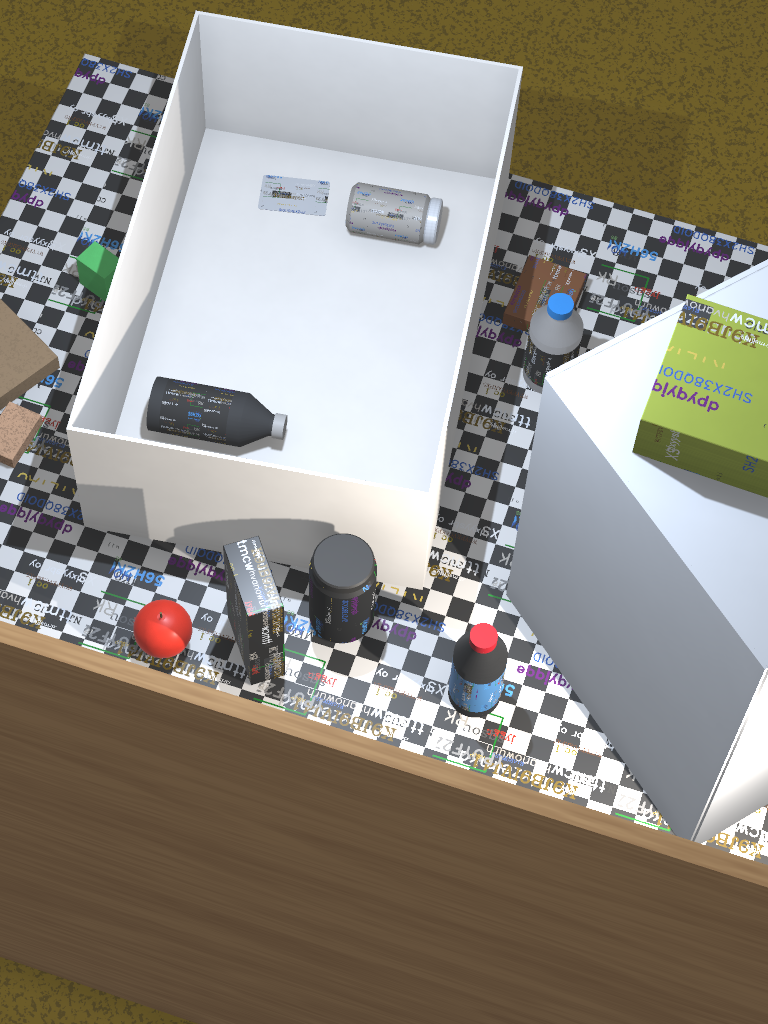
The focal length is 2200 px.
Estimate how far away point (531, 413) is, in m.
2.649
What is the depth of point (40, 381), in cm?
264.9
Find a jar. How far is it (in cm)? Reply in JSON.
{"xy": [393, 214], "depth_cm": 271.2}
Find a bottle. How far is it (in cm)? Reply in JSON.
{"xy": [551, 339], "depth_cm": 256.7}
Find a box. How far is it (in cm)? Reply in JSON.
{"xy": [255, 609], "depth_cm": 231.7}
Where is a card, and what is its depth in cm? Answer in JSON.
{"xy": [294, 195], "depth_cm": 279.0}
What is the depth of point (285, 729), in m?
1.967
